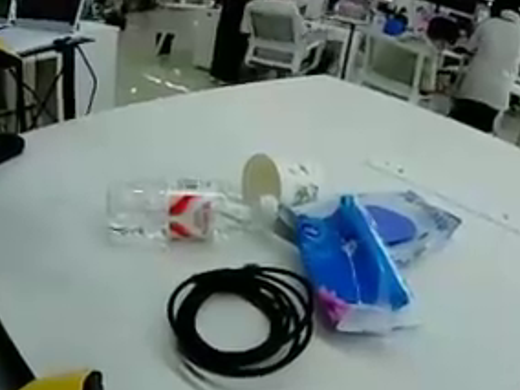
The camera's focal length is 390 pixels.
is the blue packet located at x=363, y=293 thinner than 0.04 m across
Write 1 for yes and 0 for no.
0
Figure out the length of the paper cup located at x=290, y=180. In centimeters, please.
Around 9.0 cm.
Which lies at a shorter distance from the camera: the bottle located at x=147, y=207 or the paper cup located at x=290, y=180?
The bottle.
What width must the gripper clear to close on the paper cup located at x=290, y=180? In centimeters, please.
Around 5.2 cm.
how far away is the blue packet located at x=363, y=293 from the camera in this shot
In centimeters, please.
Around 31.7 cm.
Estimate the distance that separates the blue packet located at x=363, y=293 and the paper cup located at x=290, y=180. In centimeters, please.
Around 16.4 cm.
